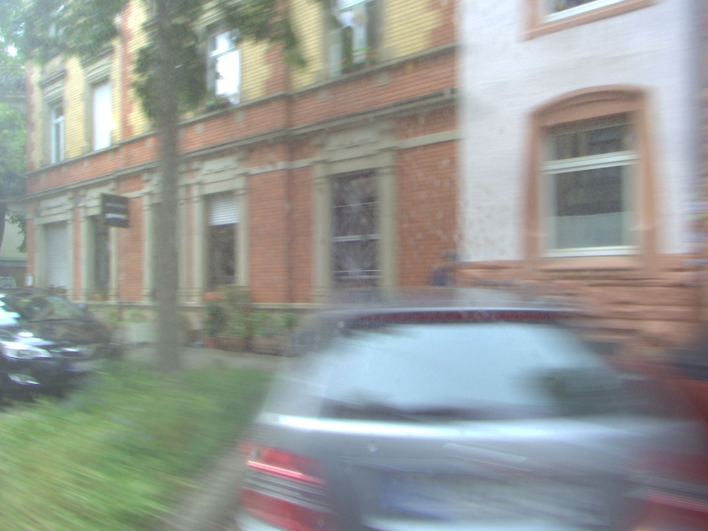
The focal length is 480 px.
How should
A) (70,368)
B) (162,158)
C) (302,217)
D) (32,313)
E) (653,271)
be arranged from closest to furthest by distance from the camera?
(162,158)
(70,368)
(653,271)
(32,313)
(302,217)

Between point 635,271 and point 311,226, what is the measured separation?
5.45 m

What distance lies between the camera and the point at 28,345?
5.68 meters

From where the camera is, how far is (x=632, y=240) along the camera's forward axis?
6.92 meters

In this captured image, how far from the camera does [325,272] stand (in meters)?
9.18

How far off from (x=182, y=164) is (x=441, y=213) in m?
4.50

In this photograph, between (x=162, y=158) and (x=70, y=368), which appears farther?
(x=70, y=368)

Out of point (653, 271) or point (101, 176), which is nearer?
point (653, 271)

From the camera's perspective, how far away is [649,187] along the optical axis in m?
6.64

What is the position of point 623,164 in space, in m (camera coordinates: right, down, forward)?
(3.78, -1.36, 7.00)

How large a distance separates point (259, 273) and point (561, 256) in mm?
5752

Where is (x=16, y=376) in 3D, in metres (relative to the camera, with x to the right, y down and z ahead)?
(-4.13, 1.31, 5.55)

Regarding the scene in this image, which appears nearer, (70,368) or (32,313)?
(70,368)

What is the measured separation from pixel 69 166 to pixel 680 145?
15.3 meters

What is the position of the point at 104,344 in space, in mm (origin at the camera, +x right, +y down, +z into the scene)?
(-3454, 1043, 6361)

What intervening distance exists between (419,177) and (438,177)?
343 millimetres

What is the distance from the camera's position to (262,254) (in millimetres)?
9916

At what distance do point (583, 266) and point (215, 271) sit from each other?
7.73 m

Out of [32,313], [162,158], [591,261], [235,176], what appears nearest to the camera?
[162,158]

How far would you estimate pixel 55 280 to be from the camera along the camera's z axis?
49.5 ft

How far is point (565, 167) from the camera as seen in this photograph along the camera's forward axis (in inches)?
290

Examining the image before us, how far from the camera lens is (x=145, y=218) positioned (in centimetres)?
1199

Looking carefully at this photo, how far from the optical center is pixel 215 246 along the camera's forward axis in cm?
1113
